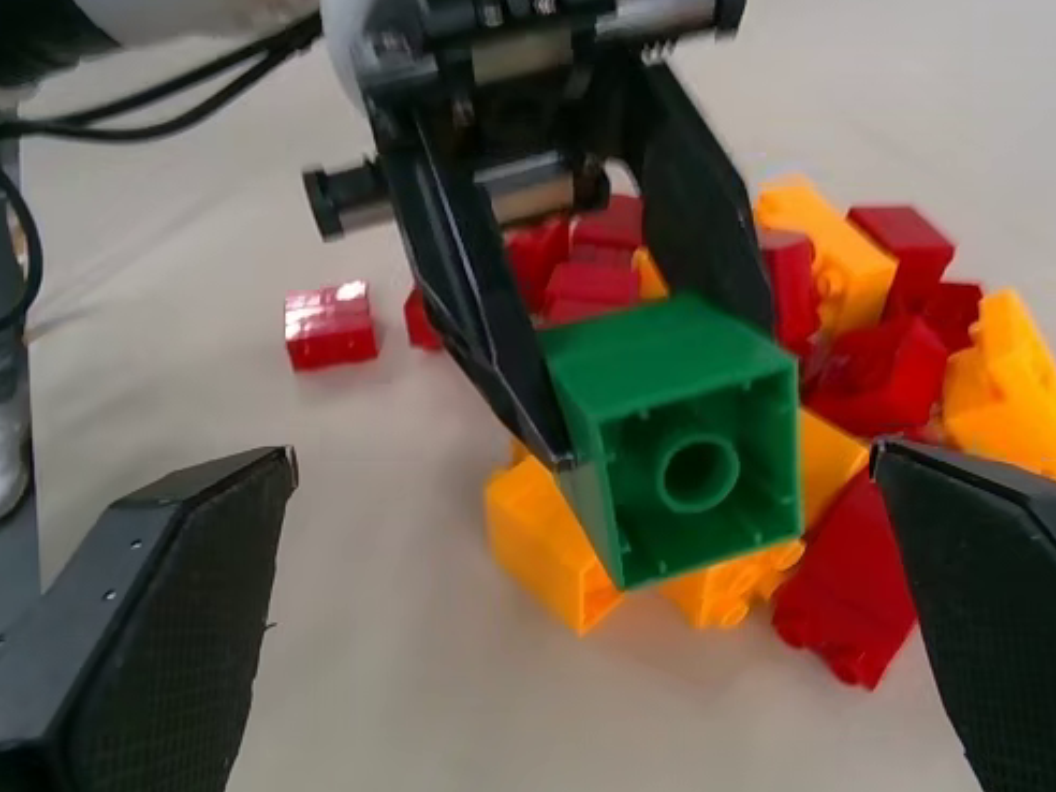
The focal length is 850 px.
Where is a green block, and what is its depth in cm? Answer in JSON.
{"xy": [677, 396], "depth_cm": 12.5}
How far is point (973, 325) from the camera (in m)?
0.27
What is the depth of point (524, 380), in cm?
13.8
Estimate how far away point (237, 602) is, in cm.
8.2
